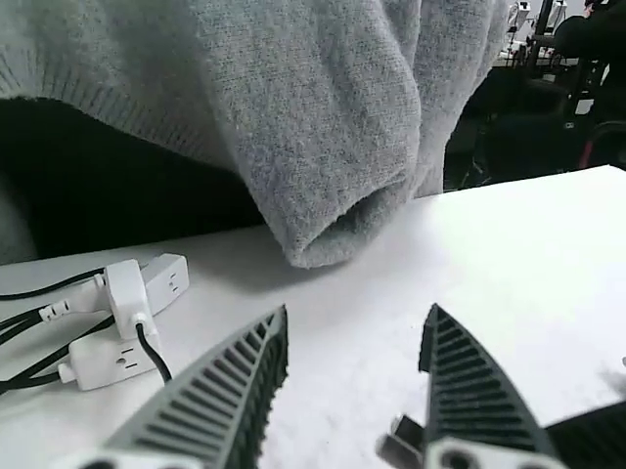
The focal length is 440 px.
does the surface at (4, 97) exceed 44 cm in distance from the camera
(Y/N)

N

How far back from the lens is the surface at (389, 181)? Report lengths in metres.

Estimated at 0.345 m.

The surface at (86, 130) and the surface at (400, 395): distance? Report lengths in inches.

12.9 in

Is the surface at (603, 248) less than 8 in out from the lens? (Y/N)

N

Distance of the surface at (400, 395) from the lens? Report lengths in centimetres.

Looks like 26.9 cm.

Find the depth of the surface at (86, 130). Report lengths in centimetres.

About 37.9 cm.

